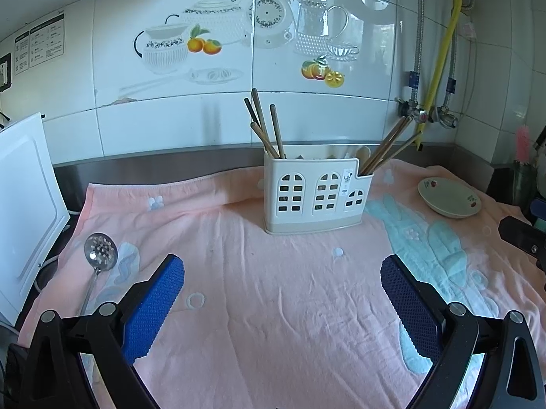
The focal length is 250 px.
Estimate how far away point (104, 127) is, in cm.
39.6
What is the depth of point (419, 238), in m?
0.427
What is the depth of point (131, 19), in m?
0.310
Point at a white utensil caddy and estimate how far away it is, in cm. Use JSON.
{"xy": [314, 193], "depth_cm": 40.0}
